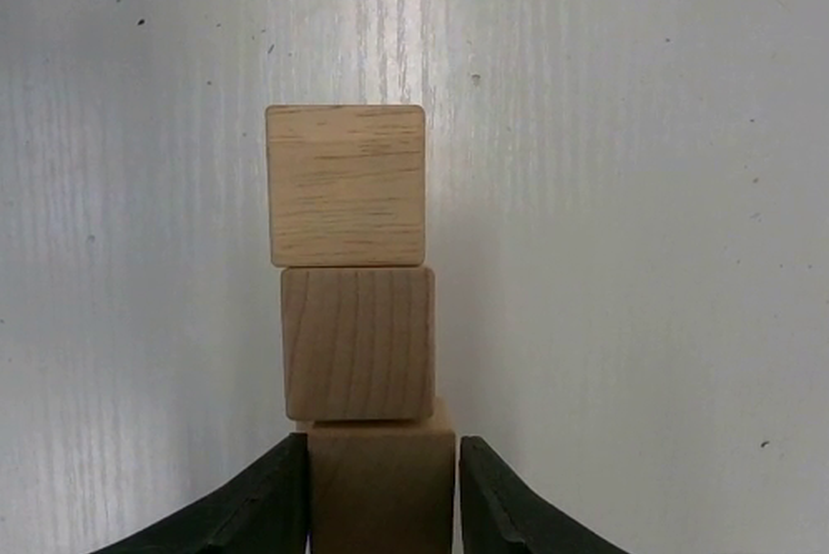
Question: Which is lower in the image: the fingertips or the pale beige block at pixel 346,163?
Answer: The fingertips

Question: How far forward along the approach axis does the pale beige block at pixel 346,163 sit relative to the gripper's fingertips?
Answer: About 1.0 inches

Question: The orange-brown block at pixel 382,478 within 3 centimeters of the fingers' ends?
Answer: Yes

